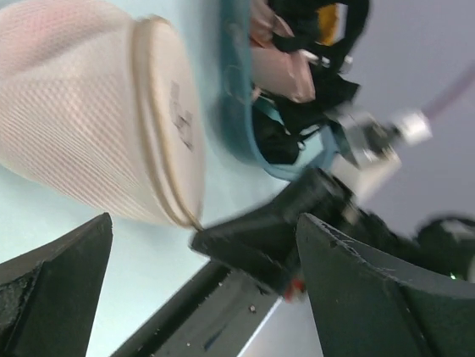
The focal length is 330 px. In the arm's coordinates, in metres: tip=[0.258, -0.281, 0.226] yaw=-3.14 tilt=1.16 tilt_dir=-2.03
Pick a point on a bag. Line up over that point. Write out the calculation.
Bag: pixel (78, 122)
Going straight down, the gripper lands at: (36, 217)
Gap right in the image ≈ -0.013 m (as if seen from straight overhead; perspective puts the point's pixel right of the landing spot)
Gap up in the image ≈ 0.064 m
Image right, in the arm's axes = (cos(yaw), sin(yaw)) = (cos(-3.14), sin(-3.14)) = (-1.000, -0.002)
Image up, in the arm's axes = (-sin(yaw), cos(yaw)) = (0.002, -1.000)
Move = gap right · image right + gap up · image up = -0.013 · (-1.000, -0.002) + 0.064 · (0.002, -1.000) = (0.013, -0.064) m
Goal = tip + move = (0.258, -0.281) + (0.013, -0.064) = (0.271, -0.345) m
Length of the move = √(0.013² + (-0.064)²) = 0.065 m
Lined up before moving (within 0.02 m)? 0.065 ≥ 0.02, so no
